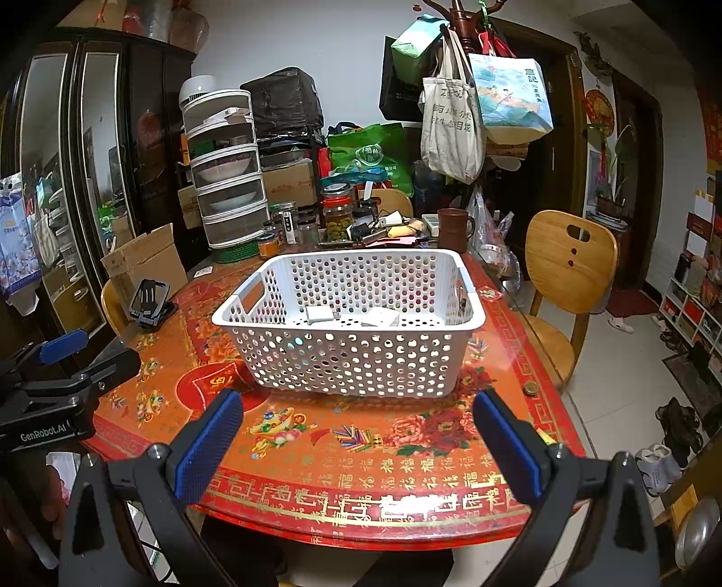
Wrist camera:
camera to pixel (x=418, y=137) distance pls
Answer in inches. It's 49.3 in away.
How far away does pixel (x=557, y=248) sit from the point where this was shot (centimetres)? Roughly 83.1 cm.
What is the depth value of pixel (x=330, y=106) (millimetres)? Around 1268 mm.
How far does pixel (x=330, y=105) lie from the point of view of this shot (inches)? Roughly 49.8 in from the viewpoint.
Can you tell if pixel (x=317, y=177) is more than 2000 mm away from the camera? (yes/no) no
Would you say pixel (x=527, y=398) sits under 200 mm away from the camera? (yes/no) no
